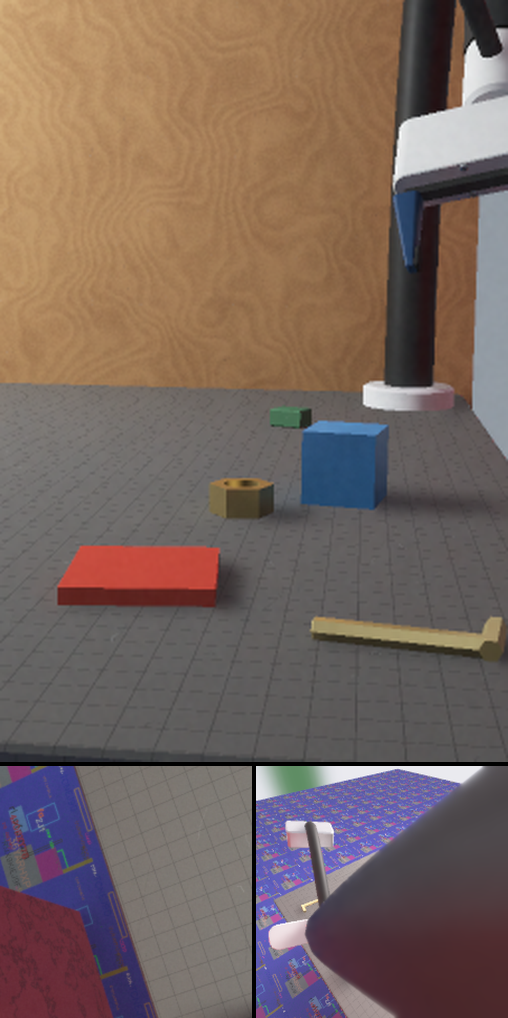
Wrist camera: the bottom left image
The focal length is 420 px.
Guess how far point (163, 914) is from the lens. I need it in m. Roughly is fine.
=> Approx. 0.30 m.
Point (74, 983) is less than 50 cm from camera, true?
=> No.
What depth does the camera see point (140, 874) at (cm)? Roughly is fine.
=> Approx. 31 cm.
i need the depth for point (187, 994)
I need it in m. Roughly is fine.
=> Approx. 0.29 m.
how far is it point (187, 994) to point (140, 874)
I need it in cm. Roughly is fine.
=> Approx. 9 cm.
